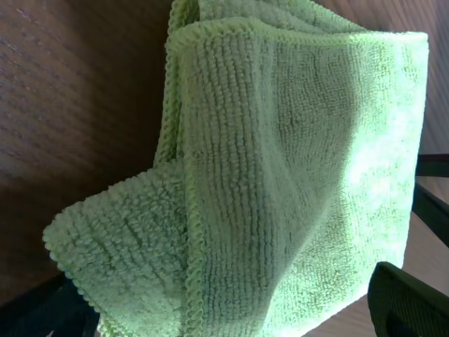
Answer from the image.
Prompt: What is the current distance between the fingertips and the cloth located at (228, 246)? Tell me briefly.
Response: Close to 0.5 in.

